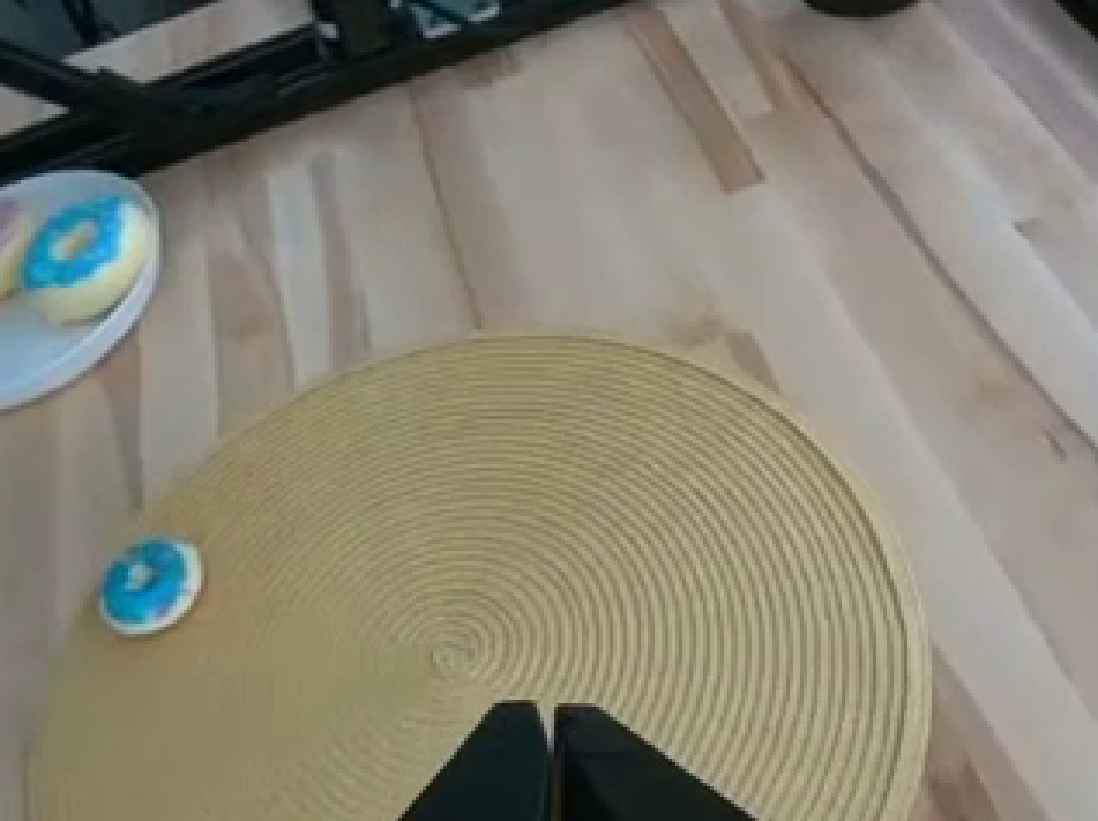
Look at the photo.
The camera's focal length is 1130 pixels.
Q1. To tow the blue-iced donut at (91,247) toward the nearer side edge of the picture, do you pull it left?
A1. yes

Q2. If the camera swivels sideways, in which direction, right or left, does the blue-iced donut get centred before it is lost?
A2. left

